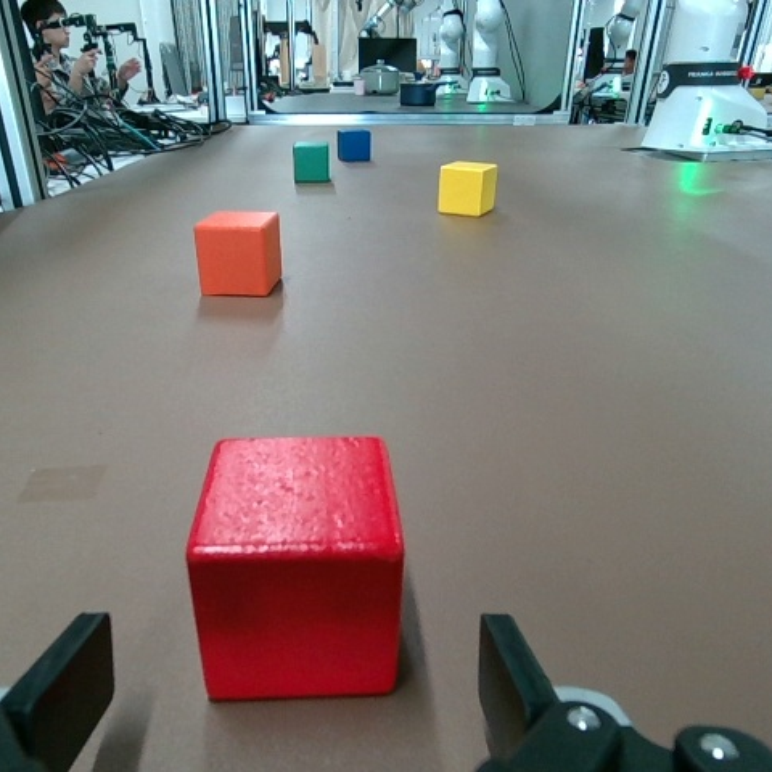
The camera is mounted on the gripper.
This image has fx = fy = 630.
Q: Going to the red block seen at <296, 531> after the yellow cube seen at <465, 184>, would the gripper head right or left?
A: Left.
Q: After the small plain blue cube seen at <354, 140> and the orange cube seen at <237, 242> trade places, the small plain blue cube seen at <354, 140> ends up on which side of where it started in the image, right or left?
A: Left.
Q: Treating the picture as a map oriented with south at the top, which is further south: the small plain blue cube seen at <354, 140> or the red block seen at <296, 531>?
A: The small plain blue cube.
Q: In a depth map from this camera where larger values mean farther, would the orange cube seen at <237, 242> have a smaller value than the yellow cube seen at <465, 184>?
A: Yes.
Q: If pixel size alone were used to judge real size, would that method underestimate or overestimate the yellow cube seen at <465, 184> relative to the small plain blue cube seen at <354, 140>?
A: Overestimate.
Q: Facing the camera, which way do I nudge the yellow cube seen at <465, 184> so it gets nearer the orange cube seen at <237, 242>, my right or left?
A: Right.
